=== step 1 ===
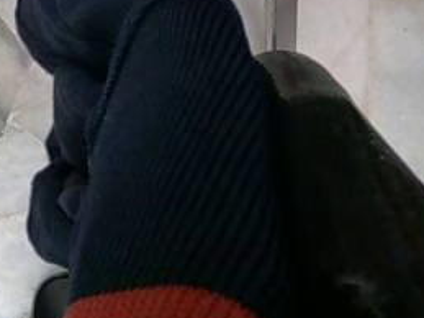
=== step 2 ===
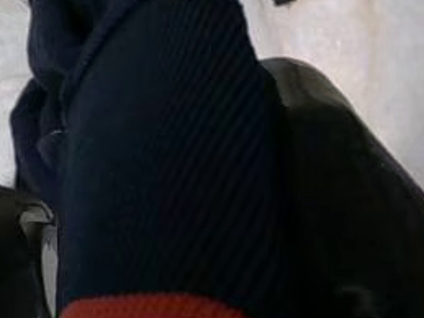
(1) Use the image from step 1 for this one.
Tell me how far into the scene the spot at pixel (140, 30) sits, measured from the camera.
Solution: 7.4 cm
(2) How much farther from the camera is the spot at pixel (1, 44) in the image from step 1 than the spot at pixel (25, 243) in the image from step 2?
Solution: 53.0 cm
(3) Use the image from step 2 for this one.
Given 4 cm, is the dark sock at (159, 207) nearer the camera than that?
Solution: no
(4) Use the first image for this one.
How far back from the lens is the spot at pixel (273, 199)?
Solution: 6.5 cm
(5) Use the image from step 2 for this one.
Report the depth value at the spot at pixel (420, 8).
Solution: 66.1 cm
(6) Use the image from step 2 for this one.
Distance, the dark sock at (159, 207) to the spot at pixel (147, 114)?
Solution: 1.0 cm
